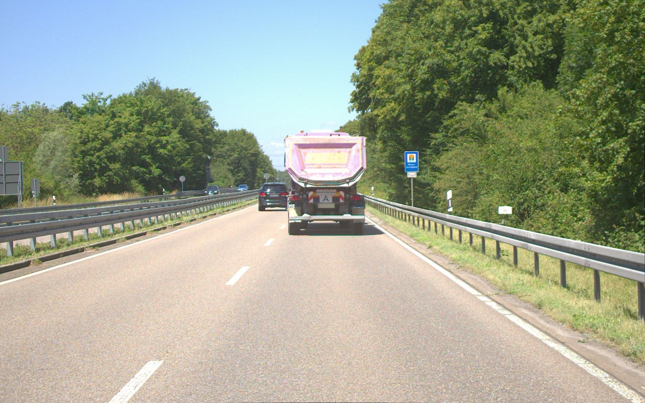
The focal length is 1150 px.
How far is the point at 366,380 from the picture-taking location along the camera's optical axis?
9.01 metres

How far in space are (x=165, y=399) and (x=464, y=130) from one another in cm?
4331

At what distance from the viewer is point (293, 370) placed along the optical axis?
9443mm

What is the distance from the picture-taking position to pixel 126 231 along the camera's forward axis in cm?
3600

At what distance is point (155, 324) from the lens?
12671 millimetres

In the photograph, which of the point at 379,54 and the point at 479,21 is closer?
the point at 479,21

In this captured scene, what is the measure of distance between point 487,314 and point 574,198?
1516 cm

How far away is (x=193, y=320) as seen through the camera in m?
13.1

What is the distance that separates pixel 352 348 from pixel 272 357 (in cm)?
101

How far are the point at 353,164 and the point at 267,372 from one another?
83.7ft

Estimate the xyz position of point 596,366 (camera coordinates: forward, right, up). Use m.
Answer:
(9.60, 2.30, -1.40)

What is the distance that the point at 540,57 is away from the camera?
46.7m

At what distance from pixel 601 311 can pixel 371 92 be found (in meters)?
62.4

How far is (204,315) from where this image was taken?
13.6 m

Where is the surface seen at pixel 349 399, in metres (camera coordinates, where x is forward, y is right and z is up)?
(8.17, 0.21, -1.42)

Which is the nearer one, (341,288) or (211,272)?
(341,288)

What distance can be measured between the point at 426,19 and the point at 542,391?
5095cm

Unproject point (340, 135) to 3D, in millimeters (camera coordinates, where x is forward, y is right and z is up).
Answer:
(42392, 756, 2266)

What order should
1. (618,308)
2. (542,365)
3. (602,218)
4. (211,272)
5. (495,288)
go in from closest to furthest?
(542,365)
(618,308)
(495,288)
(211,272)
(602,218)

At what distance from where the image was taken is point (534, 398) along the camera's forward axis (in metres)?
8.17

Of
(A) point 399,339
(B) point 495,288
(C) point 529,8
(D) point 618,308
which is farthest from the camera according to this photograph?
(C) point 529,8

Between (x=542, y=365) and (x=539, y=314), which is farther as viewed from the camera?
(x=539, y=314)

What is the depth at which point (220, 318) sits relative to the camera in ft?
43.2
